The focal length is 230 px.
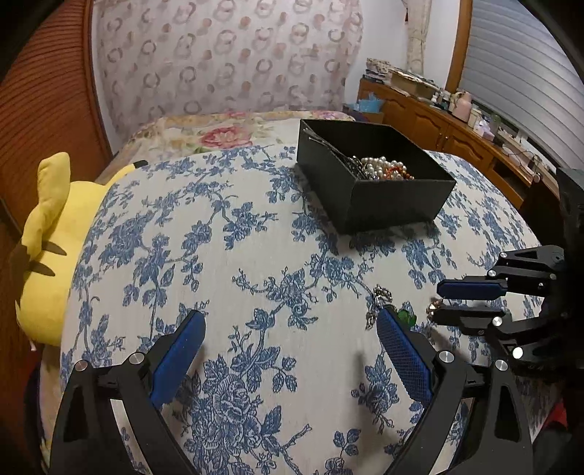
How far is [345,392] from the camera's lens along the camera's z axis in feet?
0.37

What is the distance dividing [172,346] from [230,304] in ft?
0.22

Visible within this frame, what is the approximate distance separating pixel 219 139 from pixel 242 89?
42.43 inches

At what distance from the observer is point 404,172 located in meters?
0.22

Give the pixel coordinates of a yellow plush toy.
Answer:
(55, 249)

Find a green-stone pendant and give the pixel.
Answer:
(407, 316)

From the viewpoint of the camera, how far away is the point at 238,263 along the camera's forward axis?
0.540ft

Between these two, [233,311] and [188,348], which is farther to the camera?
[233,311]

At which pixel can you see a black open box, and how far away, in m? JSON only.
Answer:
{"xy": [398, 197], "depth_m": 0.169}

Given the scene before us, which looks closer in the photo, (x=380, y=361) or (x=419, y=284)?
(x=380, y=361)

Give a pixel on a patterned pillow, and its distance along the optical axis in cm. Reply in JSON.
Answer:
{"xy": [226, 136], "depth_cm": 95.1}

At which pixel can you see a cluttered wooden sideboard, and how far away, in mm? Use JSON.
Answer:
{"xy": [456, 121], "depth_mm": 1060}

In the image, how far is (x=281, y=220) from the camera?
197 mm

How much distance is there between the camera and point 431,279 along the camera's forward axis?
0.550ft

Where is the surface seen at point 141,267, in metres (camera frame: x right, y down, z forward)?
(-0.124, 0.015, 0.154)

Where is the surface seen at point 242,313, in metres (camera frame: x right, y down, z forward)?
(-0.032, 0.042, 0.141)

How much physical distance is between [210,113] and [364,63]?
1.58 metres

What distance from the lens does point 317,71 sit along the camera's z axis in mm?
1573

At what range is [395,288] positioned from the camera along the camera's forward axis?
0.526 ft

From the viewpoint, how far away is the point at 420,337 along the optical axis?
81 millimetres

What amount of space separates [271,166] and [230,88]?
187.7 cm

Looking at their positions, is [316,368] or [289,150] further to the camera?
[289,150]
